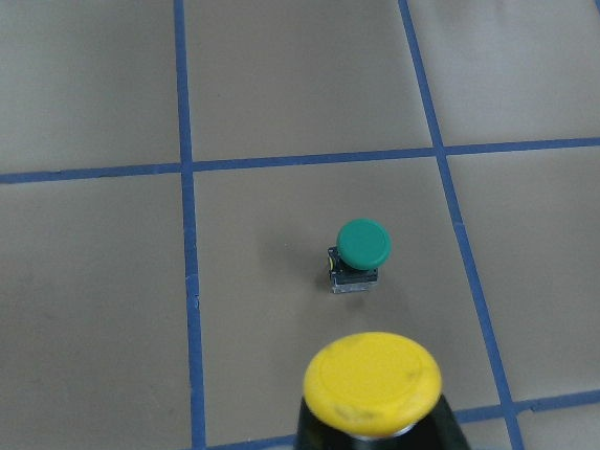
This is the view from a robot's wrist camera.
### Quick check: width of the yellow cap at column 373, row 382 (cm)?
roughly 4.1 centimeters

